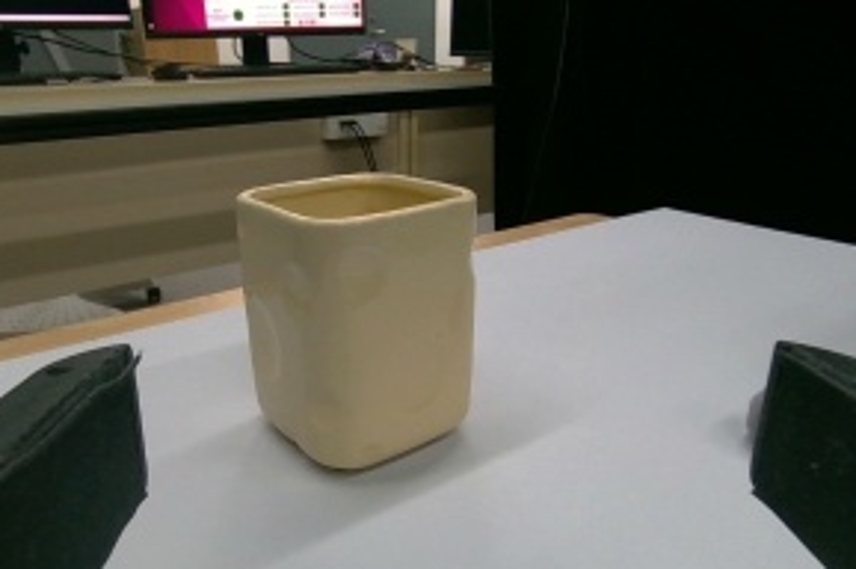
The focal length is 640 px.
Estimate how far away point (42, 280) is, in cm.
135.7
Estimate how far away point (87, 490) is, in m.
0.076
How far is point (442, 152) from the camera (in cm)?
178.0
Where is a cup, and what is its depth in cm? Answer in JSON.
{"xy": [359, 321], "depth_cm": 24.0}
